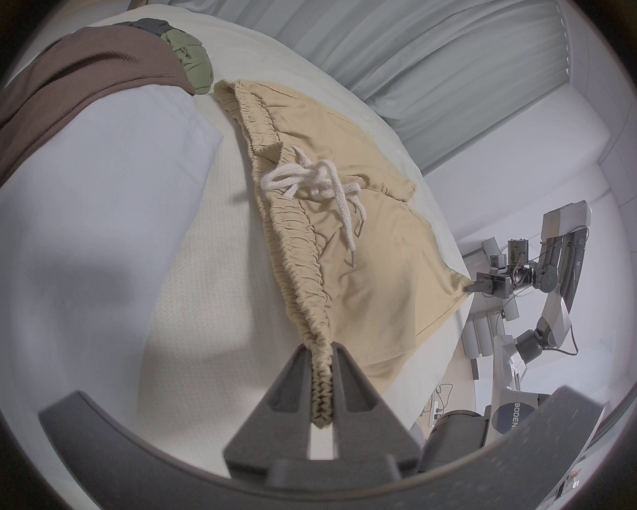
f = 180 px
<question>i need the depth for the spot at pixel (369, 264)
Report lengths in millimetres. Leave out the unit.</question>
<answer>173</answer>
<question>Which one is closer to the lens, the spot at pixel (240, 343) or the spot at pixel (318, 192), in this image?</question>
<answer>spot at pixel (240, 343)</answer>
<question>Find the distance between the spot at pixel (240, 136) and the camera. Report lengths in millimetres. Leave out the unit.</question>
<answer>147</answer>
